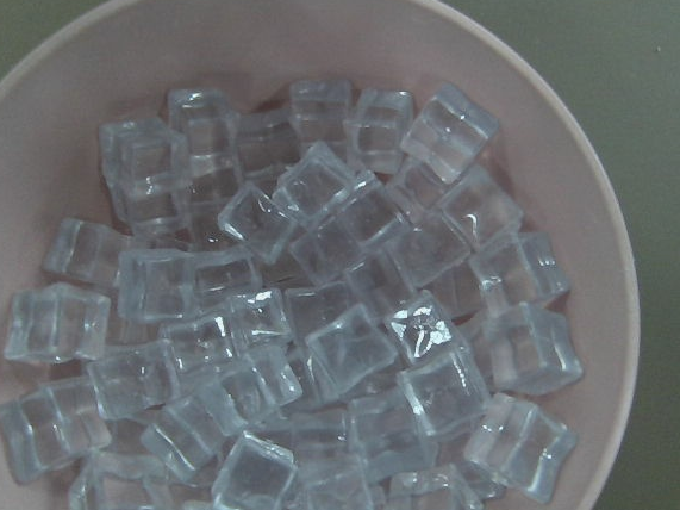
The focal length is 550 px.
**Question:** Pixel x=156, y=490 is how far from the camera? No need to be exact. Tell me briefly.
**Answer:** Around 180 millimeters.

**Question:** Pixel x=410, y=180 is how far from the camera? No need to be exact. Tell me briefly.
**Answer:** Around 200 millimeters.

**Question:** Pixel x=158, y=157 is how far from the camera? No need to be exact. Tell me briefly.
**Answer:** Around 188 millimeters.

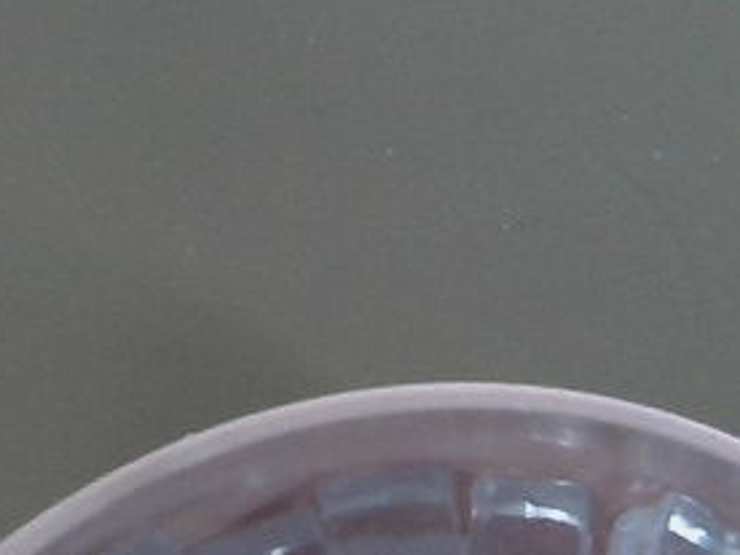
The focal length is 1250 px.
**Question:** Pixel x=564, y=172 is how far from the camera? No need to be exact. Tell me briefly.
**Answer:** Around 272 millimeters.

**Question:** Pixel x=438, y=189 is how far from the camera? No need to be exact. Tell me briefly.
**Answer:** Around 266 millimeters.

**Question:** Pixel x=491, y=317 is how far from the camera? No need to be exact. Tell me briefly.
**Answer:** Around 266 millimeters.

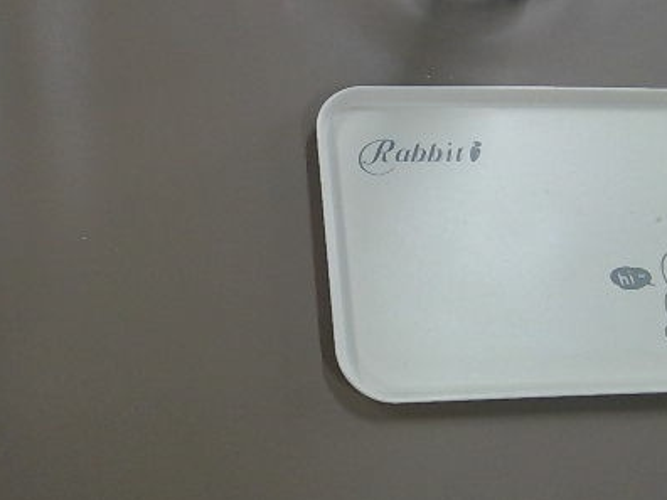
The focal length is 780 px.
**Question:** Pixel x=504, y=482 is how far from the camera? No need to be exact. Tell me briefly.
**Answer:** Around 462 millimeters.

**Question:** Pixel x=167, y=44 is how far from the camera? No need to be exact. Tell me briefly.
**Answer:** Around 551 millimeters.

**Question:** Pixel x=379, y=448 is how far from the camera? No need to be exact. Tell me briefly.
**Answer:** Around 458 millimeters.

